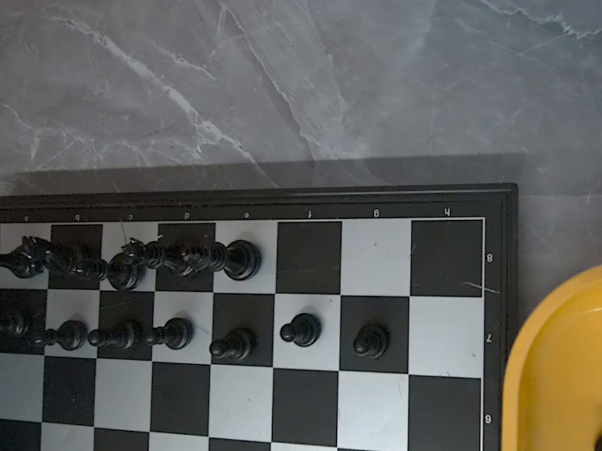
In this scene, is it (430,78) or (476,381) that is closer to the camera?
(476,381)

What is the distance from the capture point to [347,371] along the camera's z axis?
0.770 feet

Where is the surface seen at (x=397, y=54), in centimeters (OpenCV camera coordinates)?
(5.4, -8.7, 26.5)

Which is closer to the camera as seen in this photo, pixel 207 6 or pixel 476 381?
pixel 476 381

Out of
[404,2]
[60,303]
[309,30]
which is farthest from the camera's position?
[60,303]

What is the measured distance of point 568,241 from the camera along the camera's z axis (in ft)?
0.70

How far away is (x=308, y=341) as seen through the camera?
0.24 meters

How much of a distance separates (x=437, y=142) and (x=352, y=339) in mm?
107

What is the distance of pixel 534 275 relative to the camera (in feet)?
0.72

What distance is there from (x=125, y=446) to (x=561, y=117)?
28.4cm

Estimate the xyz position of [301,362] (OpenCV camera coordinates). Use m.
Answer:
(0.002, 0.065, 0.245)

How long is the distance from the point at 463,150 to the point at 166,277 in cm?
17.2

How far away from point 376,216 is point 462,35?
4.07 inches

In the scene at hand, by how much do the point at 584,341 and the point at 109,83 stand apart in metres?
0.31

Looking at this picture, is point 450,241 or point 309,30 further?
point 309,30

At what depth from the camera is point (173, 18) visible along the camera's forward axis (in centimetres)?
33.0

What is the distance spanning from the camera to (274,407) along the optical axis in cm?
24.9

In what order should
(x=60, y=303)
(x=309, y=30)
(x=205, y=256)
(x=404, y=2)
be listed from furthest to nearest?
(x=60, y=303) > (x=309, y=30) > (x=404, y=2) > (x=205, y=256)

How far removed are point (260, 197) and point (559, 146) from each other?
156 millimetres

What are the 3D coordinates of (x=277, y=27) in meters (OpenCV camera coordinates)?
(-0.009, -0.106, 0.299)

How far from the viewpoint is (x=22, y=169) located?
366mm

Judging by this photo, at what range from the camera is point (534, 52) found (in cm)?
23.4

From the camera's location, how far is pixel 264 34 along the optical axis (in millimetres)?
302
